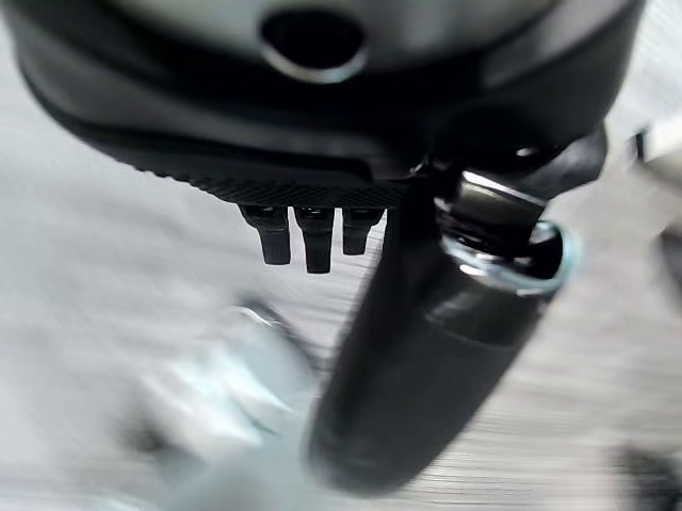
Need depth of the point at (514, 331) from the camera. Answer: 7.3 cm.
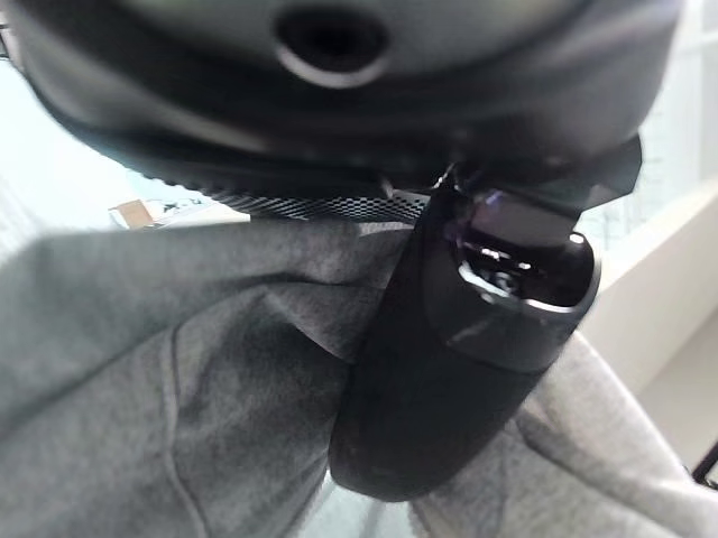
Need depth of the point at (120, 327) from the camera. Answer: 6.9 cm.
